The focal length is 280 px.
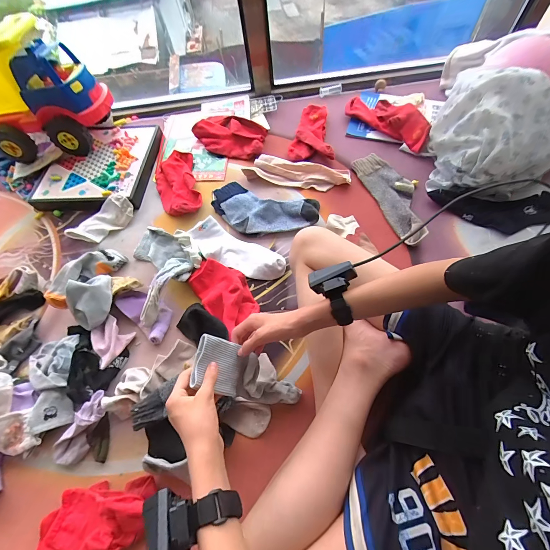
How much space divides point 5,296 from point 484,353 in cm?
90.2

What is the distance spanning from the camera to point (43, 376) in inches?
20.05

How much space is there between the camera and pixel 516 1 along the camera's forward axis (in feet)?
3.028

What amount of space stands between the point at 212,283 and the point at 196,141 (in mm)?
455

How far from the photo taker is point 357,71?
35.71 inches

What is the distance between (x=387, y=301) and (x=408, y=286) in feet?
0.111

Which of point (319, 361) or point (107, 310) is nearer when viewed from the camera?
point (319, 361)

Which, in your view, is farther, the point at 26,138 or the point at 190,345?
the point at 26,138

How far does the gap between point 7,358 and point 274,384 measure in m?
0.534

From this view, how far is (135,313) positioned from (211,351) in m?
0.268

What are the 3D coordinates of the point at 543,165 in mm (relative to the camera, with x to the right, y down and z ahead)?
(565, -231, 588)

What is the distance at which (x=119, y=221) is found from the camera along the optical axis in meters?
0.709

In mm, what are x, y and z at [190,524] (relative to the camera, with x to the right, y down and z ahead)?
(-79, 231, 259)

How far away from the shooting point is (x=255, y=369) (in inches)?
17.72

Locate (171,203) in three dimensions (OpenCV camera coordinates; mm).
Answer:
(-264, -182, 715)

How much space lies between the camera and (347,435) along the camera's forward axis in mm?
400

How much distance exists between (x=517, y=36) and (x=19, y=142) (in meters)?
1.301

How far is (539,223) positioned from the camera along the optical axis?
60.8 centimetres

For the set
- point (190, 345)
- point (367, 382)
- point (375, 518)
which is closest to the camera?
point (375, 518)

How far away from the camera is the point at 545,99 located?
54.4cm

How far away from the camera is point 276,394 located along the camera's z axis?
1.559 ft

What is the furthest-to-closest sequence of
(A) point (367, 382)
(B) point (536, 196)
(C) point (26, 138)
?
(C) point (26, 138) → (B) point (536, 196) → (A) point (367, 382)

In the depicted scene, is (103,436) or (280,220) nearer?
(103,436)
